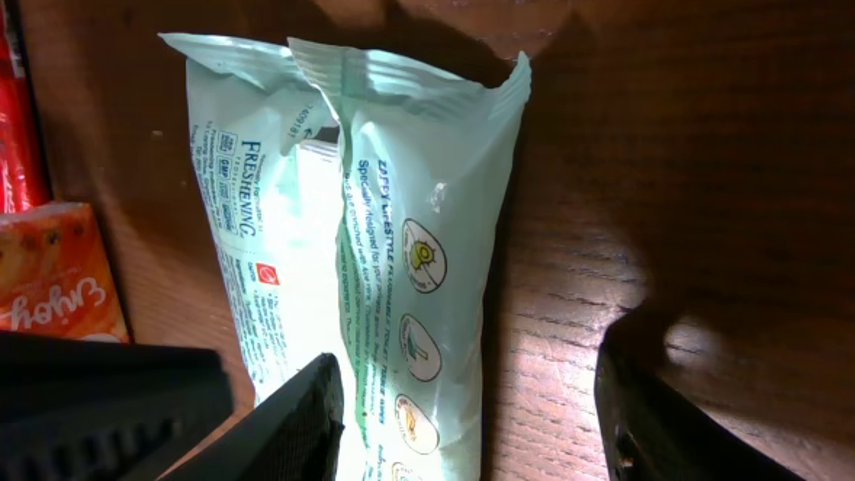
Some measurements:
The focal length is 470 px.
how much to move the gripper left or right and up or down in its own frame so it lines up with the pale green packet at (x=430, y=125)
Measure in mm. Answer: Aligning the claw with the pale green packet at (x=430, y=125) in the end effector's frame takes 5 mm to the left and 52 mm up.
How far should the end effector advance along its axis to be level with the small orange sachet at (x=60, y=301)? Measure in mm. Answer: The small orange sachet at (x=60, y=301) is 73 mm ahead.
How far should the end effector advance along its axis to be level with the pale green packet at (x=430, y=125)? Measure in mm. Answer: The pale green packet at (x=430, y=125) is 7 mm ahead.
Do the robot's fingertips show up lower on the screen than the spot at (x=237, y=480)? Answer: No.
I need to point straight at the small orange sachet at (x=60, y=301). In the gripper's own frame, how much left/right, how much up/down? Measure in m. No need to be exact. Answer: The in-plane displacement from the gripper axis to the small orange sachet at (x=60, y=301) amounts to 0.15 m to the left and 0.03 m down.
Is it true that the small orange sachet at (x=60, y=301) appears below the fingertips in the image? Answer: No.
